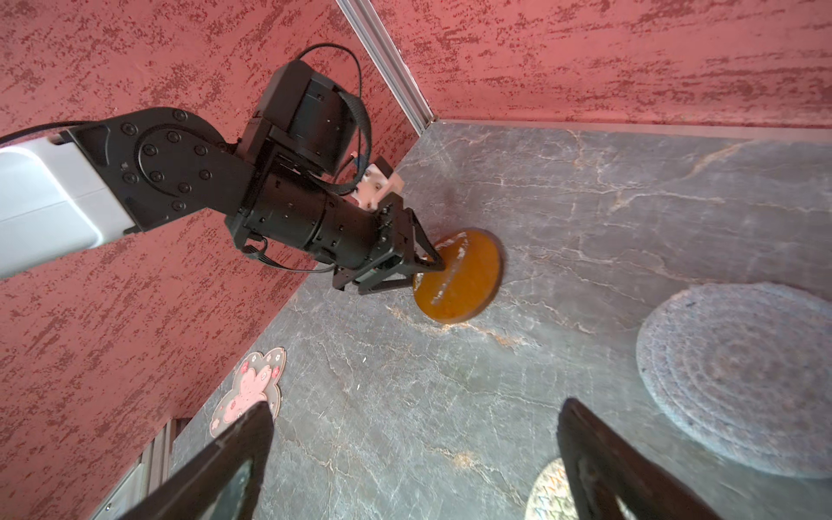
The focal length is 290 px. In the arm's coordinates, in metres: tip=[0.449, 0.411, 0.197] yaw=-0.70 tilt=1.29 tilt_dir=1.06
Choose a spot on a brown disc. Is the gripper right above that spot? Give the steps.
Brown disc: at (455, 293)
Spot straight below the gripper: (545, 486)
Error right in the image ≈ -0.040 m
Error up in the image ≈ 0.159 m
Image right, in the arm's axes = (cos(yaw), sin(yaw)) = (cos(-0.70), sin(-0.70)) = (0.765, -0.644)
Image up, in the arm's axes = (-sin(yaw), cos(yaw)) = (0.644, 0.765)
Move = error right × image right + error up × image up = -0.040 × (0.765, -0.644) + 0.159 × (0.644, 0.765) = (0.072, 0.147) m
Goal = tip + move = (0.449, 0.411) + (0.072, 0.147) = (0.521, 0.558) m
Distance to move = √(0.072² + 0.147²) = 0.164 m
Lined up (within 0.02 m)? 0.164 ≥ 0.02, so no
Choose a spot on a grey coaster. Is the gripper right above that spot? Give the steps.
Grey coaster: at (735, 345)
Spot straight below the gripper: (545, 486)
Error right in the image ≈ 0.137 m
Error up in the image ≈ 0.056 m
Image right, in the arm's axes = (cos(yaw), sin(yaw)) = (cos(-0.70), sin(-0.70)) = (0.765, -0.644)
Image up, in the arm's axes = (-sin(yaw), cos(yaw)) = (0.644, 0.765)
Move = error right × image right + error up × image up = 0.137 × (0.765, -0.644) + 0.056 × (0.644, 0.765) = (0.141, -0.045) m
Goal = tip + move = (0.449, 0.411) + (0.141, -0.045) = (0.590, 0.366) m
Distance to move = √(0.141² + (-0.045)²) = 0.148 m
Lined up (within 0.02 m)? 0.148 ≥ 0.02, so no
